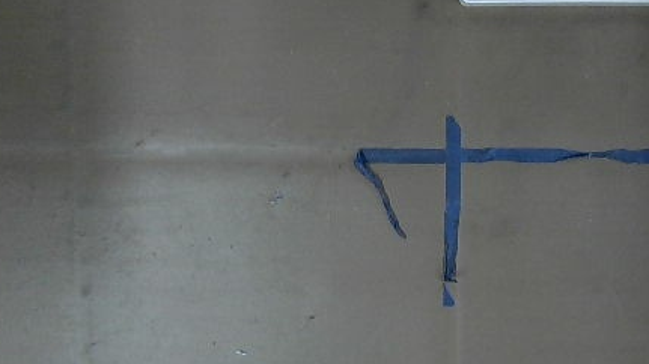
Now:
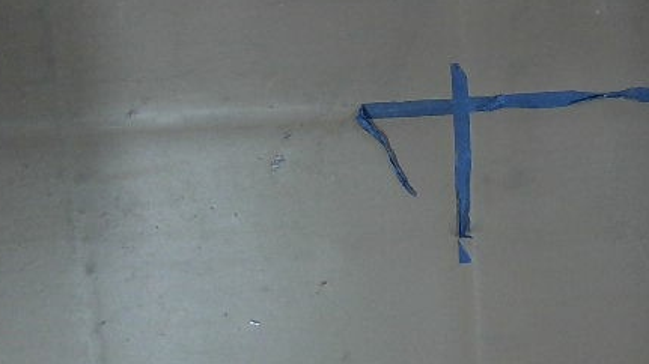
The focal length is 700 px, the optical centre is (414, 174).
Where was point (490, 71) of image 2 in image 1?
[482, 125]
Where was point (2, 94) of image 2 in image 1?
[17, 117]
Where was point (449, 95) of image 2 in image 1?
[443, 145]
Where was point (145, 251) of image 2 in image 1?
[141, 277]
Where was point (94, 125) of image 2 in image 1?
[102, 153]
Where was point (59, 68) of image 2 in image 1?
[74, 96]
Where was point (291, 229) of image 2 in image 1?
[284, 264]
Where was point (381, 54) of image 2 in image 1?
[381, 103]
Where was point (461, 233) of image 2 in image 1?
[447, 277]
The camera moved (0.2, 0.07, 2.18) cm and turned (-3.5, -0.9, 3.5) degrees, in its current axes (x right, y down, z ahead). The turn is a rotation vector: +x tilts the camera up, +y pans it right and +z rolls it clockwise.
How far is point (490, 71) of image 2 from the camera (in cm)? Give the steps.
Match in image 1: (482, 125)
Lens distortion: small
With the camera's turn undone = (482, 125) rotated by (3.5, 0.9, -3.5) degrees = (489, 77)
Disparity in y = 77 - 71 = 6 px, too small to triangulate
Depth by eye ≈ 43.8 cm
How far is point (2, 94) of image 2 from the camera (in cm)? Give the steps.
Match in image 1: (17, 117)
Lens distortion: small
With the camera's turn undone = (17, 117) rotated by (3.5, 0.9, -3.5) degrees = (25, 98)
Disparity in x = 25 - 2 = 23 px
Pixels from centre = 25 - 414 = -389 px
Depth = (focal length * move right - pixels from centre * move ahead) / disparity = (700 * 0.2 - (-389) * 2.18) / 23 = (140 - (-848.02)) / 23 = 988.02 / 23 = 43.0 cm
